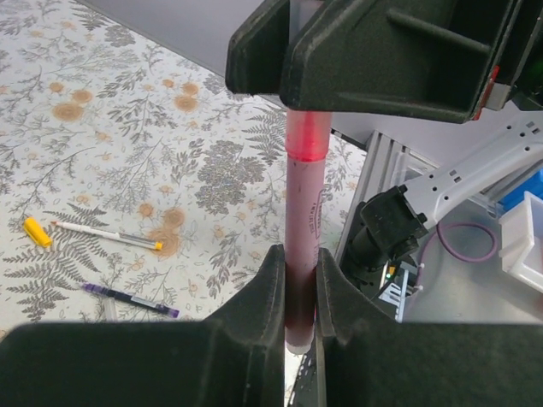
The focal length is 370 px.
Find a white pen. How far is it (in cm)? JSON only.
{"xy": [130, 239], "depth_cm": 47.9}
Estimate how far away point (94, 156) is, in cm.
53.3
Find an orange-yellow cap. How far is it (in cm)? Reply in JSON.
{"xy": [32, 227], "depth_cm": 44.0}
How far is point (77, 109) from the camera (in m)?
0.566
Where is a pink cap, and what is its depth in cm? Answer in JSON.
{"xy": [309, 124], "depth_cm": 9.5}
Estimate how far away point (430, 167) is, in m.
0.803
